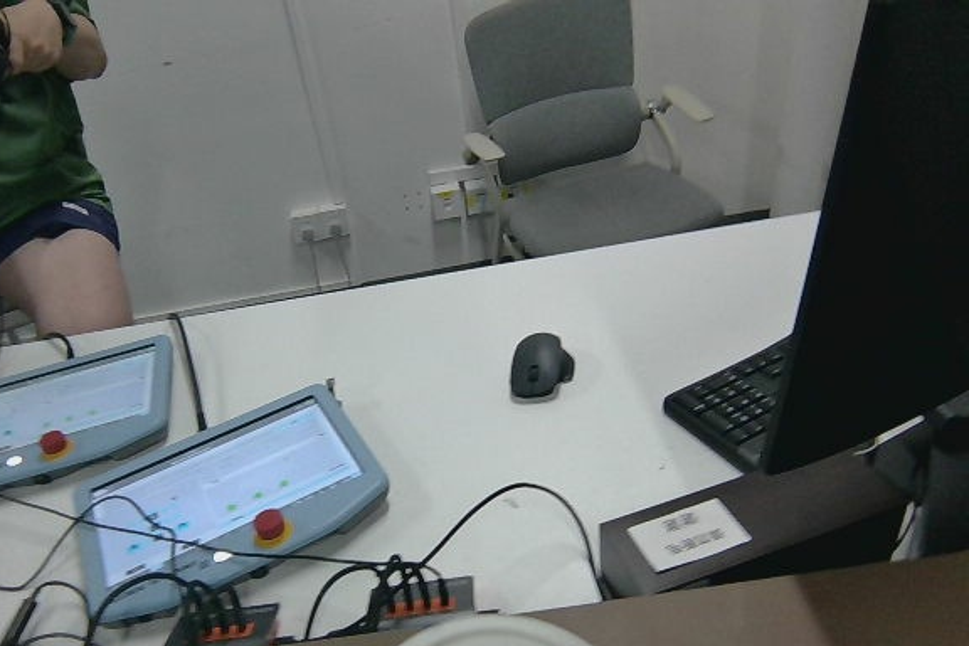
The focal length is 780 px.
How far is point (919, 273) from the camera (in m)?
0.475
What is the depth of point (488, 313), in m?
1.041
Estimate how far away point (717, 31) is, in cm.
213.3
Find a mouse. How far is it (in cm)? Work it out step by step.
Position in the image: (544, 365)
Opposite edges: (512, 366), (574, 366)
Size in the image = 574 - 512 = 62 px
Physical size ~ 7.4 cm
Distance from the camera = focal length * physical size / size in the image = 780 * 7.4 / 62 = 93.1 cm
